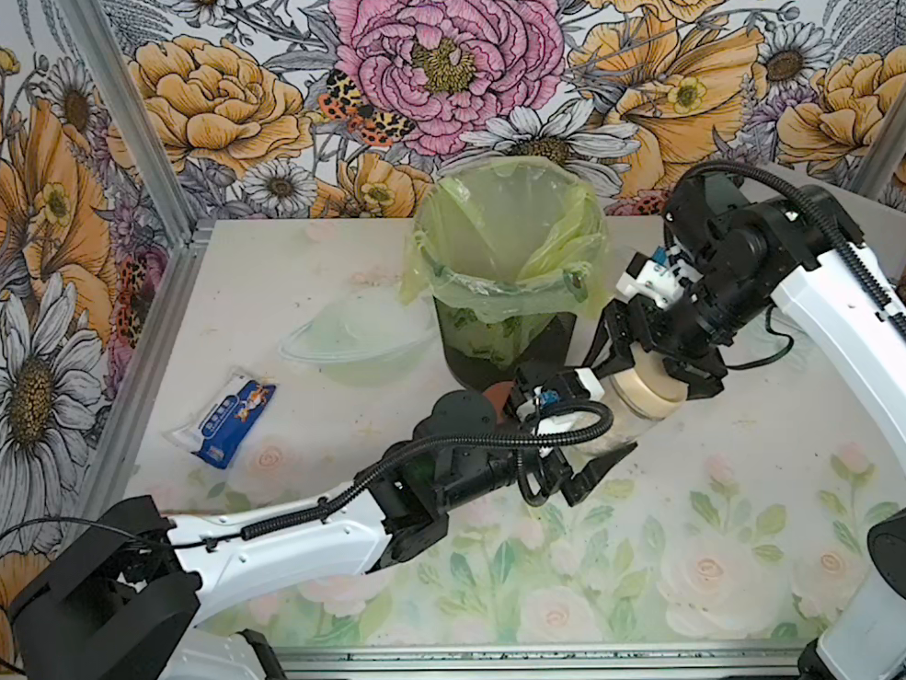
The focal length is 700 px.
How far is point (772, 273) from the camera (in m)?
0.528
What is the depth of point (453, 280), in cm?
80.1
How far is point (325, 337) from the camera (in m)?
1.084
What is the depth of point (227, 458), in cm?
93.6
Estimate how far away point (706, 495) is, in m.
0.923
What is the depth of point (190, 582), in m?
0.447
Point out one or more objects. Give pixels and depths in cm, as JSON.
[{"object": "green plastic bin liner", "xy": [498, 238], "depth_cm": 93.4}, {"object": "blue snack packet", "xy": [220, 428], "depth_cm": 94.8}]
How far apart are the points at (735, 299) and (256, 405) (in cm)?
67.3
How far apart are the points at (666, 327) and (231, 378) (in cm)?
64.9
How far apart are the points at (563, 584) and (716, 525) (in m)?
0.215
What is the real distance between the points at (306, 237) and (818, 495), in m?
0.892
